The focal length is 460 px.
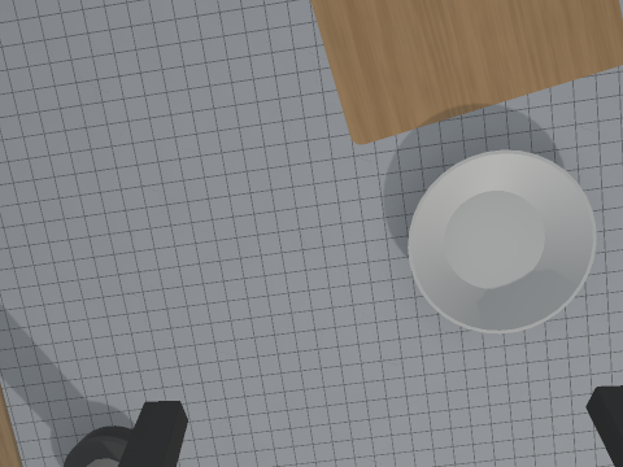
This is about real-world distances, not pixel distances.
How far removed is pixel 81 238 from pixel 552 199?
424mm

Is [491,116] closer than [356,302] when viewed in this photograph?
Yes

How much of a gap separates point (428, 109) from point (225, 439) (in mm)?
367

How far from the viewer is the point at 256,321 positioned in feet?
1.428

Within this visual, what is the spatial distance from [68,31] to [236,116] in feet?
0.525

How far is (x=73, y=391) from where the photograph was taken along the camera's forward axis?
1.516 ft

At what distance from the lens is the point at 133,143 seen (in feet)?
1.374

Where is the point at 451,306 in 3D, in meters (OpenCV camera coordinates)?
(0.123, 0.065, 0.398)

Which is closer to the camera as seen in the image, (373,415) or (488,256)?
(488,256)

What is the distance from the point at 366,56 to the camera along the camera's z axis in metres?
0.389

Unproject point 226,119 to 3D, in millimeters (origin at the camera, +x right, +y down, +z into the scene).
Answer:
(-74, -100, 408)

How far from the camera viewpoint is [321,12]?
38.7 centimetres

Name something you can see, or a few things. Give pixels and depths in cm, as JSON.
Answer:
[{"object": "plate", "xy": [501, 241], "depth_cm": 40.0}]

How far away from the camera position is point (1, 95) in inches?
16.62

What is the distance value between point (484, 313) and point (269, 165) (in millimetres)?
233

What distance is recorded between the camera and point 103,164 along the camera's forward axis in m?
0.424

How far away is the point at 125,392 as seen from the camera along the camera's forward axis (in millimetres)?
458

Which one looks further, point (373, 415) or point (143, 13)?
point (373, 415)
